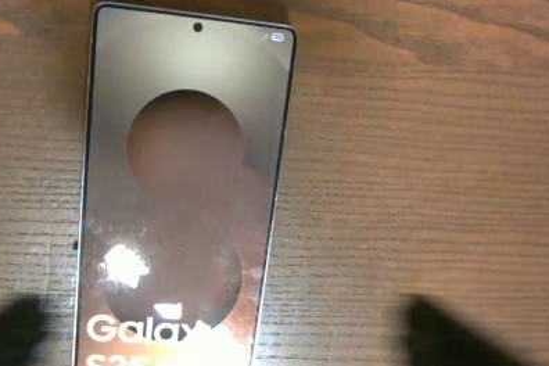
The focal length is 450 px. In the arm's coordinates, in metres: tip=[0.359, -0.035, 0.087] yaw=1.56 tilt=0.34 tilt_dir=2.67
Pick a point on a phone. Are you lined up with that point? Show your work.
Phone: pixel (189, 70)
Where the gripper would land: (189, 209)
Gap right in the image ≈ -0.001 m
Gap up in the image ≈ 0.055 m
Image right, in the arm's axes = (cos(yaw), sin(yaw)) = (cos(1.56), sin(1.56)) = (0.011, 1.000)
Image up, in the arm's axes = (-sin(yaw), cos(yaw)) = (-1.000, 0.011)
Move = gap right · image right + gap up · image up = -0.001 · (0.011, 1.000) + 0.055 · (-1.000, 0.011) = (-0.055, 0.000) m
Target = tip + move = (0.359, -0.035) + (-0.055, 0.000) = (0.304, -0.035) m
Length of the move = √((-0.055)² + 0.000²) = 0.055 m
Lined up (within 0.02 m)? 0.055 ≥ 0.02, so no
